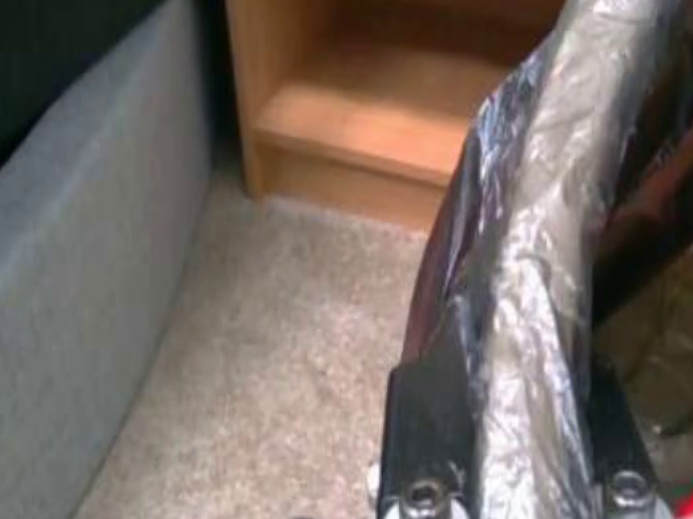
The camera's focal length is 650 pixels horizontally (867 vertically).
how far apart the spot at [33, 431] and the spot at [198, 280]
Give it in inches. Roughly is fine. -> My estimate is 9 inches.
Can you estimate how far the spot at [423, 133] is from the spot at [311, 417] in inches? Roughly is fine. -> Roughly 11 inches in a straight line.
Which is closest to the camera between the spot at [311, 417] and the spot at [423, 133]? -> The spot at [311, 417].
